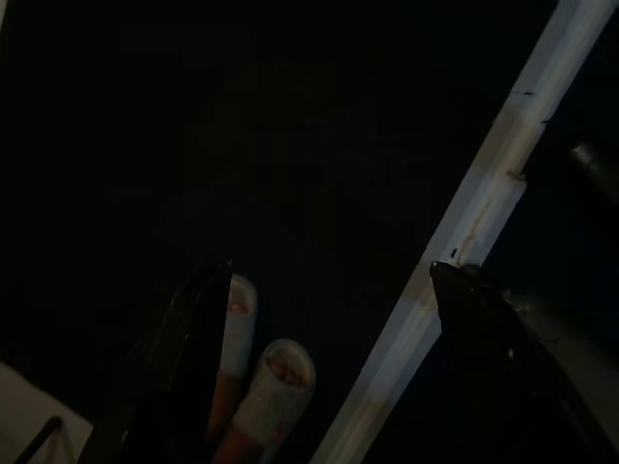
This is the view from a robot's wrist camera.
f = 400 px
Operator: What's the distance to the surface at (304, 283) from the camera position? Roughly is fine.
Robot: Depth: 62 centimeters.
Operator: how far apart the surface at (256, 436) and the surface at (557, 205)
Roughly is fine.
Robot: About 51 centimeters apart.
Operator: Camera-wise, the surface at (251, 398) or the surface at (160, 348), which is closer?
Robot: The surface at (160, 348) is the nearer one.
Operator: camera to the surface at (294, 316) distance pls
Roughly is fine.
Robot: Roughly 63 centimeters.
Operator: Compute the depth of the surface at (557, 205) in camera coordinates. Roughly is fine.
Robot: It's 51 centimeters away.
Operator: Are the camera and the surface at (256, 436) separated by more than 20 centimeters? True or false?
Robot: True.
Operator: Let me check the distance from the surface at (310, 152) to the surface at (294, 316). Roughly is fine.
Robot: About 26 centimeters.
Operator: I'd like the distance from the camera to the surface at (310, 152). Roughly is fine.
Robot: Estimated at 59 centimeters.
